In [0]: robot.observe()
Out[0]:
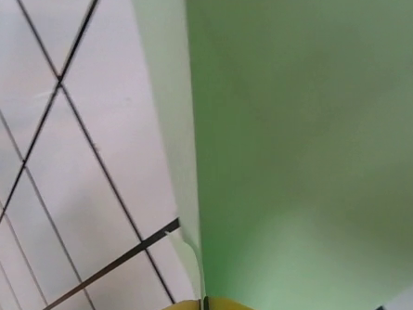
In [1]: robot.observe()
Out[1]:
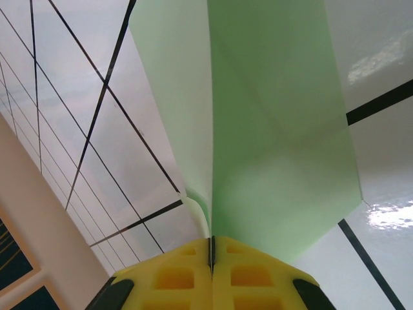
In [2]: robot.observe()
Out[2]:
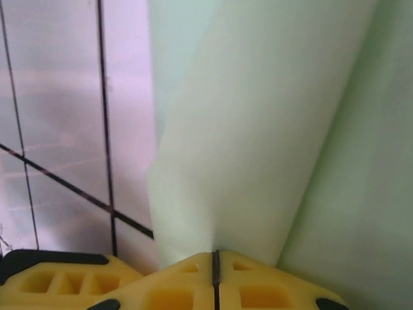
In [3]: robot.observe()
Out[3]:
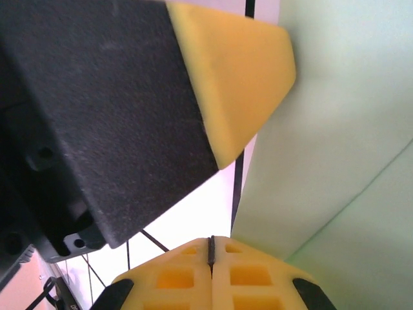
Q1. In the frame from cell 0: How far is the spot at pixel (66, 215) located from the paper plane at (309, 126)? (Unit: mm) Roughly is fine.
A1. approx. 187 mm

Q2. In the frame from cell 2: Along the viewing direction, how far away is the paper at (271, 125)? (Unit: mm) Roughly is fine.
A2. approx. 73 mm

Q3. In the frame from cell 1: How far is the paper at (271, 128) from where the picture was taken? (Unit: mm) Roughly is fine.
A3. approx. 102 mm

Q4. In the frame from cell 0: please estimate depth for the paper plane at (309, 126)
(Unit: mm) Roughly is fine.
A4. approx. 107 mm

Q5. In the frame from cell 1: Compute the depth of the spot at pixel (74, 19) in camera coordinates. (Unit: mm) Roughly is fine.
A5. approx. 170 mm

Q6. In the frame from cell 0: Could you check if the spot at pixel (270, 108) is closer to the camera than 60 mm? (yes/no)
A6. no

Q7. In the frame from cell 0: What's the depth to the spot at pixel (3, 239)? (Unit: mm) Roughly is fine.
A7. approx. 365 mm

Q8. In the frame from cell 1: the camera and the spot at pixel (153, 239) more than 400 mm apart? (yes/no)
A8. no

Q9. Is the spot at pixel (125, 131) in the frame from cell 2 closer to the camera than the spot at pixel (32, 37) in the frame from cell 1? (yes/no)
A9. yes

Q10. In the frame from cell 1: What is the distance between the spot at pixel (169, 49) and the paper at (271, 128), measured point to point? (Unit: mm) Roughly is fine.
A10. approx. 63 mm

